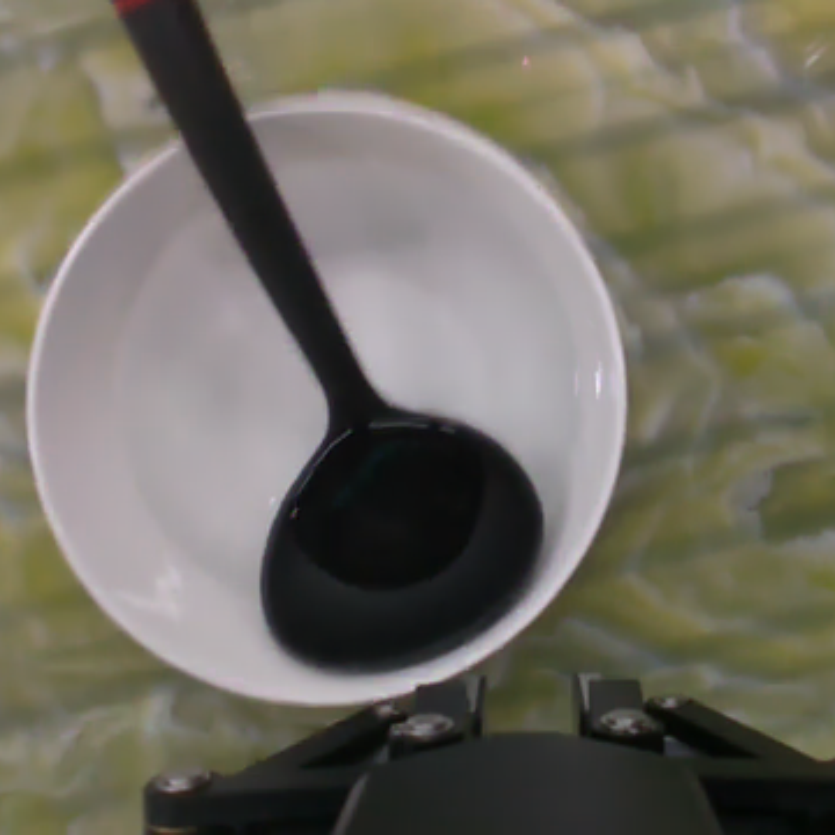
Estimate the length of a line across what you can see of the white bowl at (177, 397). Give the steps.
Actual size ≈ 18.4 cm
Opposite edges: (47, 515), (606, 296)
Apparent size = √((606 - 47)² + (515 - 296)²) = 600 px
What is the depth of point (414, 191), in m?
0.357
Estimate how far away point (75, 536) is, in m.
0.325
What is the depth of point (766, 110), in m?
0.399
